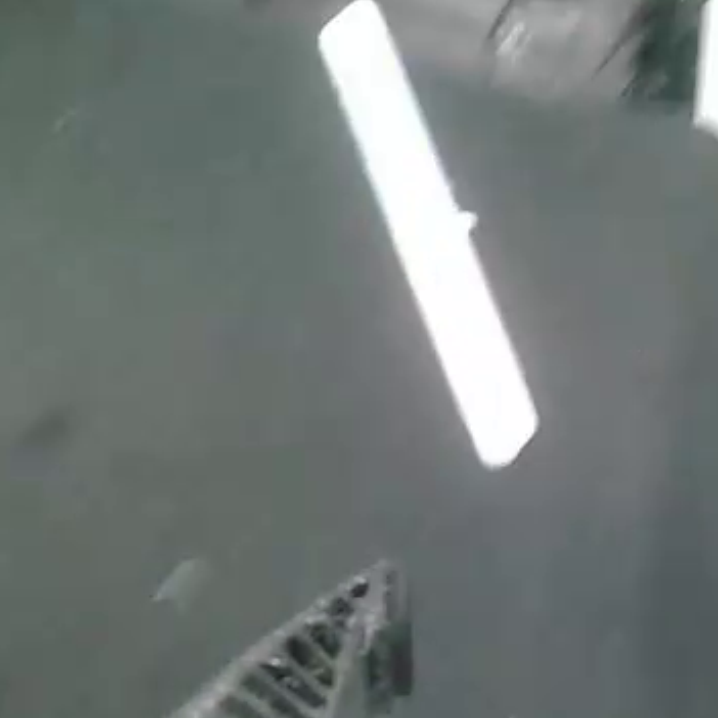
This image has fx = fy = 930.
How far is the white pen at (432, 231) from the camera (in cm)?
27.0
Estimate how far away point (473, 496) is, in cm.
24.7
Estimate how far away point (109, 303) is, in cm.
24.5
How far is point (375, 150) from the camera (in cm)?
27.0
